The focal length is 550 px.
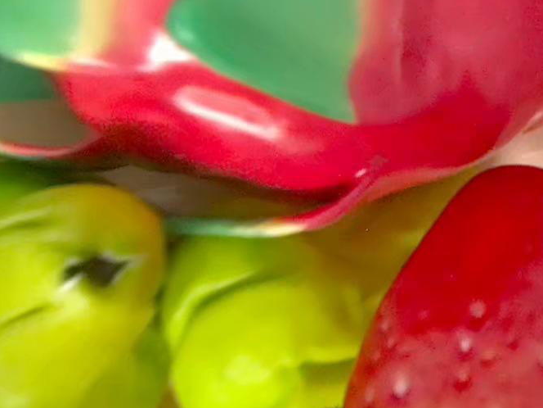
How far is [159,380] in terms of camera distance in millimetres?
145

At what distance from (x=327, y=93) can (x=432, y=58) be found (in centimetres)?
1.8

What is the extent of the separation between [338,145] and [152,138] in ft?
0.10

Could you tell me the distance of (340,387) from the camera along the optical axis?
0.12 meters

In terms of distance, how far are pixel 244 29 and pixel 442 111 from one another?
0.03 m

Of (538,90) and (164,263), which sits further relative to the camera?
(164,263)

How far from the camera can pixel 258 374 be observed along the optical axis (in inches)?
4.86

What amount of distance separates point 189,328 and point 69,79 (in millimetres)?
54

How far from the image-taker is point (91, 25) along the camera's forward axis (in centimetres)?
9.0

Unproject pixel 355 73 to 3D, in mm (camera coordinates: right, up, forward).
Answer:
(12, 18, 84)

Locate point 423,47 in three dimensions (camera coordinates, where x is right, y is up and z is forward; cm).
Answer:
(2.3, 2.3, 8.5)

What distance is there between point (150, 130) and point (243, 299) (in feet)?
0.13

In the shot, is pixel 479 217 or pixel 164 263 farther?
pixel 164 263

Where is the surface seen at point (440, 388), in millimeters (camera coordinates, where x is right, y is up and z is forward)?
(25, -26, 82)

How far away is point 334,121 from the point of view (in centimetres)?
9.0

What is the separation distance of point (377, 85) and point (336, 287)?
5.0 centimetres

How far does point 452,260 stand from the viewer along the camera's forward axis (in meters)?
0.09

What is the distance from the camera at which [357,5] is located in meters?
0.08

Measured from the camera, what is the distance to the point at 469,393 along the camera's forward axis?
0.08 m

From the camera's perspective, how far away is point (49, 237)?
125mm
